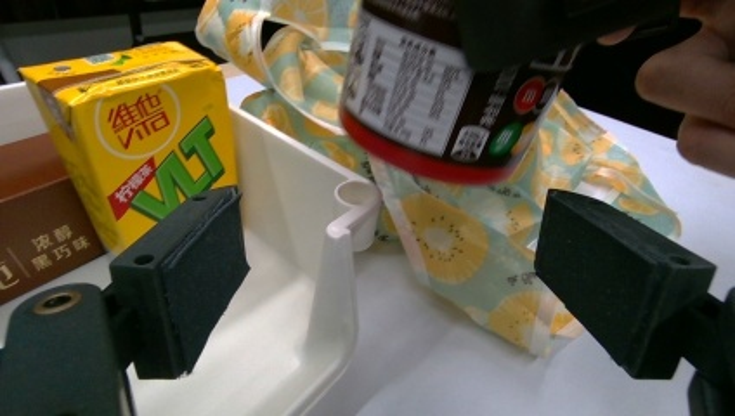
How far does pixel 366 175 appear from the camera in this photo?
20.2 cm

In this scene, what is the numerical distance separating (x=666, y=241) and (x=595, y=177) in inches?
10.84

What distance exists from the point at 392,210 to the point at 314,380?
0.274ft

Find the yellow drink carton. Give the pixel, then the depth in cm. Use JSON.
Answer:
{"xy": [137, 130], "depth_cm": 15.3}

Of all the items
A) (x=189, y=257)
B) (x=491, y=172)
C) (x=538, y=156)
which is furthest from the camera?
(x=538, y=156)

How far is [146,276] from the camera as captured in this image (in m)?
0.064

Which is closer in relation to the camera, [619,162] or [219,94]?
[219,94]

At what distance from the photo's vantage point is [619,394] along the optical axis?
0.182m

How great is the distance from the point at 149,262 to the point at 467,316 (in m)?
0.177

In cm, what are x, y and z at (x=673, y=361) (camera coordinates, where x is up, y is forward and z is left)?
(-3.0, 7.2, -5.9)

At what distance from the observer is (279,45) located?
239 millimetres

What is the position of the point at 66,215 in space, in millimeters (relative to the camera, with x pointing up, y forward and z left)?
(-4, 185, 149)

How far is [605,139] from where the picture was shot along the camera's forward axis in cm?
33.1

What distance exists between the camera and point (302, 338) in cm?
18.6

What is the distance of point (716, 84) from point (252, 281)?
0.703ft

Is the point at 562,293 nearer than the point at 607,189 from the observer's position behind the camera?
Yes

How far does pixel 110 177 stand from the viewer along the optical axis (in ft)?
0.496

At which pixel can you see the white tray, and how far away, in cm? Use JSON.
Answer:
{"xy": [335, 286], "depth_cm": 14.5}

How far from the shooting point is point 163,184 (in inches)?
6.80
